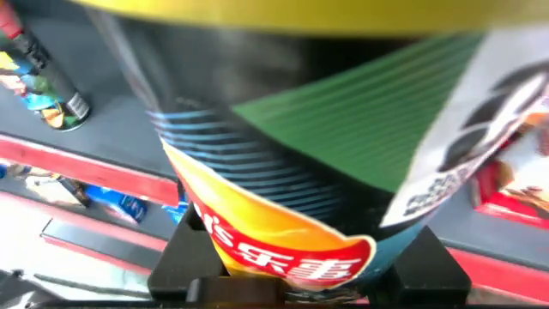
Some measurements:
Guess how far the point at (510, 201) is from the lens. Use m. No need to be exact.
0.28 metres
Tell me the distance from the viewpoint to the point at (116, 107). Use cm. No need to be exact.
43 centimetres
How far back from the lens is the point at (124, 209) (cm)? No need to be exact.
66 centimetres
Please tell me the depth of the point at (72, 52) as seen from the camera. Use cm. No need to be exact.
50 centimetres
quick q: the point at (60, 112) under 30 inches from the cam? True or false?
true
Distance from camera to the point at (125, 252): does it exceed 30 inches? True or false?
true
